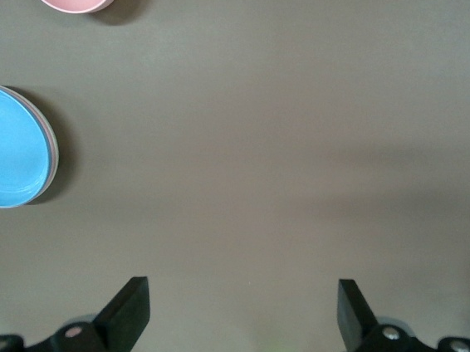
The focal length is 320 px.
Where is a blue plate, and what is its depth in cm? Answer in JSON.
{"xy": [28, 159], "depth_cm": 52.4}
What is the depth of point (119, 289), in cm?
60.2
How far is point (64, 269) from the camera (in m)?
0.59
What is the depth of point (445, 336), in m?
0.60
